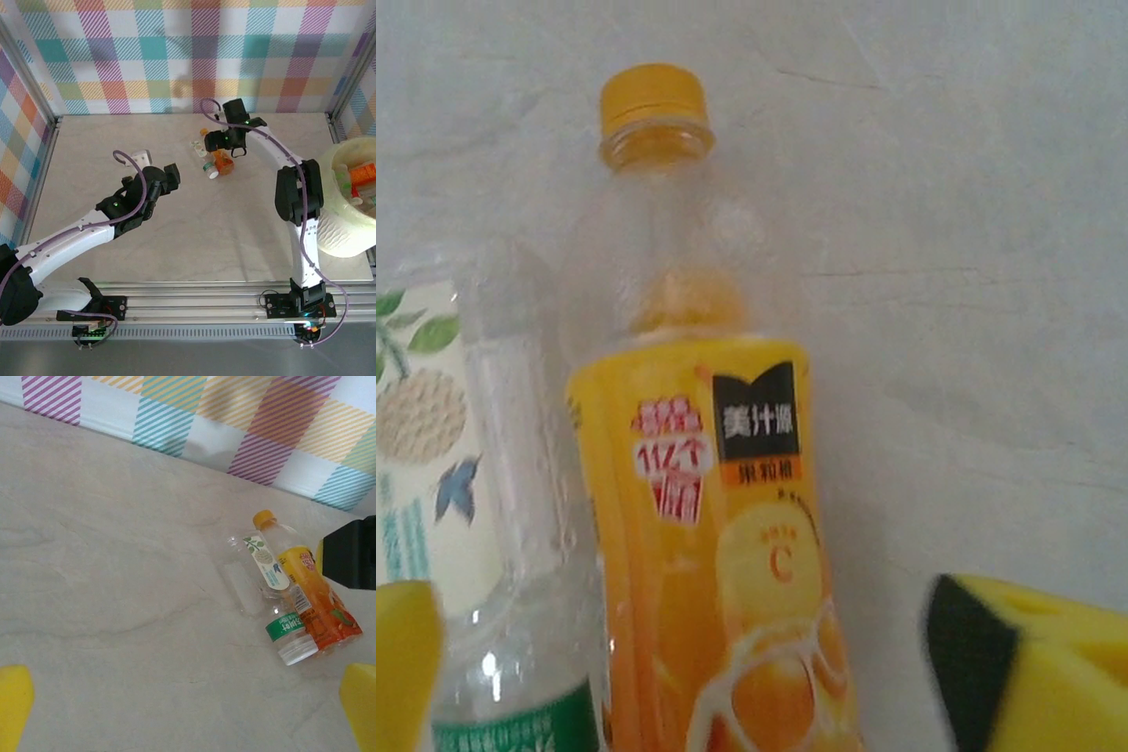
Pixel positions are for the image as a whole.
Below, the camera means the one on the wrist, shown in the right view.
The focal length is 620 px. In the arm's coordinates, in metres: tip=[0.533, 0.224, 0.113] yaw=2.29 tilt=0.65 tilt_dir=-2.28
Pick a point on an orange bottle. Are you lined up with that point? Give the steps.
Orange bottle: at (705, 517)
Going straight down, the gripper lands at: (701, 578)
Error right in the image ≈ 0.001 m
Error up in the image ≈ 0.013 m
Image right, in the arm's axes = (cos(yaw), sin(yaw)) = (cos(2.29), sin(2.29)) = (-0.659, 0.752)
Image up, in the arm's axes = (-sin(yaw), cos(yaw)) = (-0.752, -0.659)
Move = error right · image right + error up · image up = 0.001 · (-0.659, 0.752) + 0.013 · (-0.752, -0.659) = (-0.010, -0.008) m
Goal = tip + move = (0.533, 0.224) + (-0.010, -0.008) = (0.523, 0.216) m
Length of the move = √((-0.010)² + (-0.008)²) = 0.013 m
Lined up (within 0.02 m)? 0.013 < 0.02, so yes
